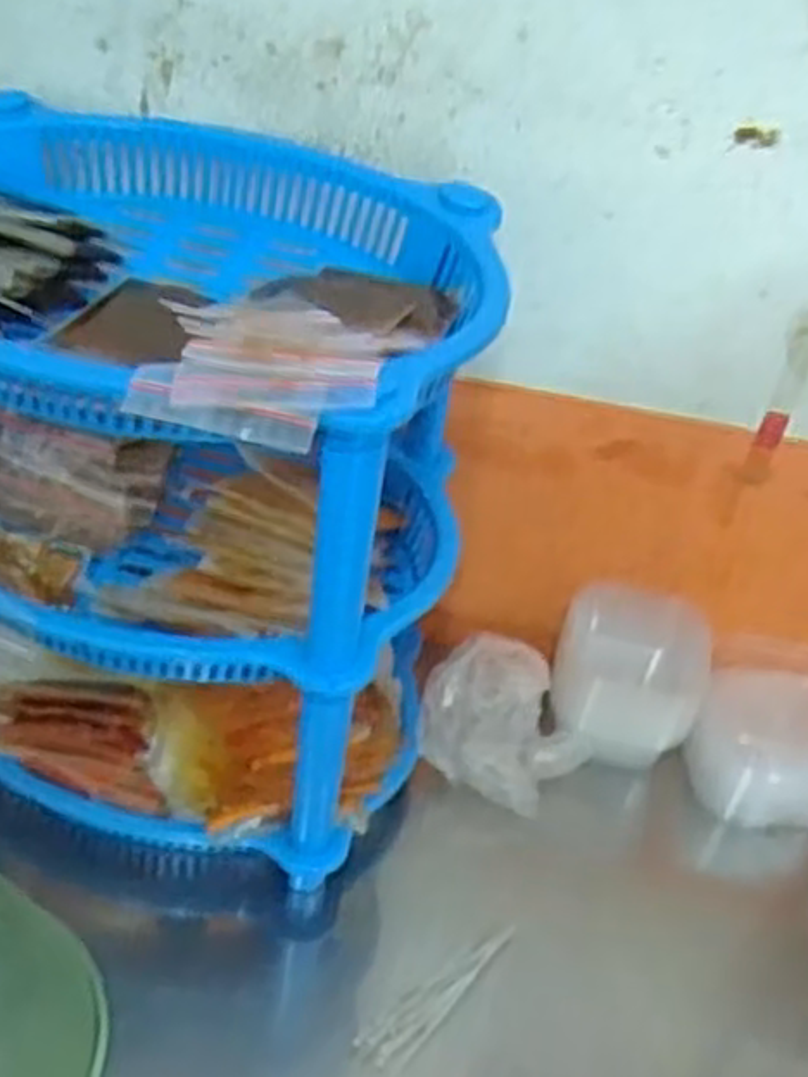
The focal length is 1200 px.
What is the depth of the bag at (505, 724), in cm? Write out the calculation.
Opposite edges: (454, 647), (575, 770)
Actual span ≈ 9.4 cm
Span in the image = √((575 - 454)² + (770 - 647)²) = 173 px
Depth = focal length · actual span / span in the image = 1200 · 9.4 / 173 = 65.2 cm
